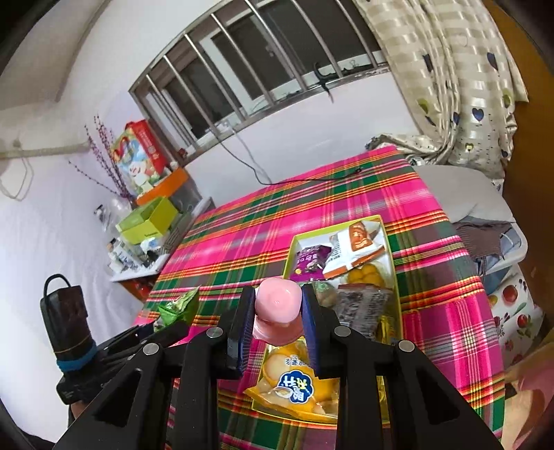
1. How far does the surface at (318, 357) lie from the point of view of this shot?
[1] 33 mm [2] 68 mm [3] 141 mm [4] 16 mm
2
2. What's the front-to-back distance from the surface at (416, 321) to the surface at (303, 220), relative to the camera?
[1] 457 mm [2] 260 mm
2
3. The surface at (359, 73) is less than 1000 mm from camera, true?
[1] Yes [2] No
1
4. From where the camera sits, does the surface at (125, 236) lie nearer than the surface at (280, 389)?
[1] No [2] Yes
1
